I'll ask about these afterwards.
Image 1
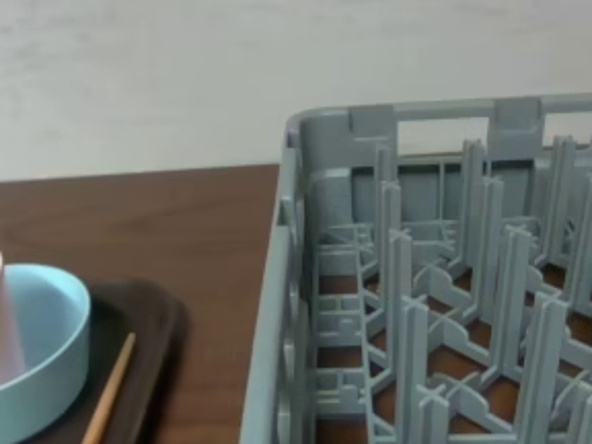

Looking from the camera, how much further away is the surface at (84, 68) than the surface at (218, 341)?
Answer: 0.191 m
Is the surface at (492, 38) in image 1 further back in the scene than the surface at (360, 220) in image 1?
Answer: Yep
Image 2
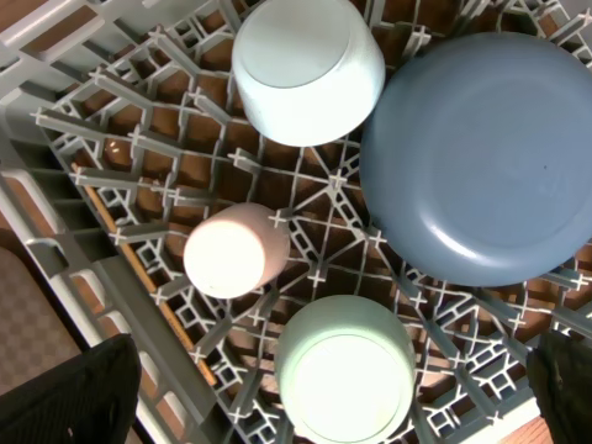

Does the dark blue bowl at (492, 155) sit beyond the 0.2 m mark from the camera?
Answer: Yep
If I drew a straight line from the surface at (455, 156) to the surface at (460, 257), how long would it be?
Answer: 0.070 m
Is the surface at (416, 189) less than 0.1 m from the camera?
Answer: Nope
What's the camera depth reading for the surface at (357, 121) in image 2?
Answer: 0.295 m
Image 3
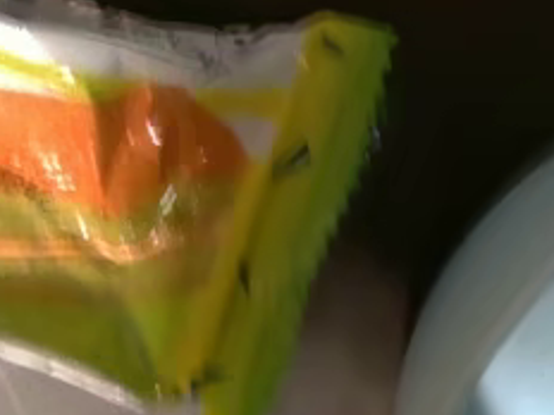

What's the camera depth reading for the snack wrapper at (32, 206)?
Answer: 0.105 m
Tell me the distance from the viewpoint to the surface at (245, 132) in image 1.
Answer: 0.607 m
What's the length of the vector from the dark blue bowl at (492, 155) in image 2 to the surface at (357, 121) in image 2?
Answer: 0.099 m
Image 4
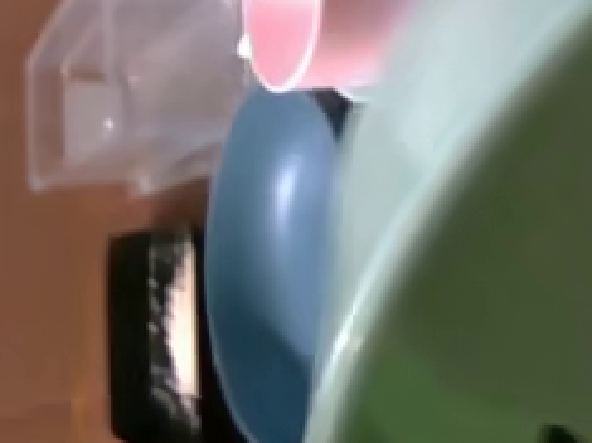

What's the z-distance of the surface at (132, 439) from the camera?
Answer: 0.777 m
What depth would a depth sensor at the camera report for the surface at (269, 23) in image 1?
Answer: 0.563 m
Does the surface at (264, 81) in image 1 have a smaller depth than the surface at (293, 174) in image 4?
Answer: Nope
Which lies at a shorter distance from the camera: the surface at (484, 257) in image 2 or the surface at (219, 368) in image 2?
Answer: The surface at (484, 257) in image 2
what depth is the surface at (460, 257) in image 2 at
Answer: 0.276 m
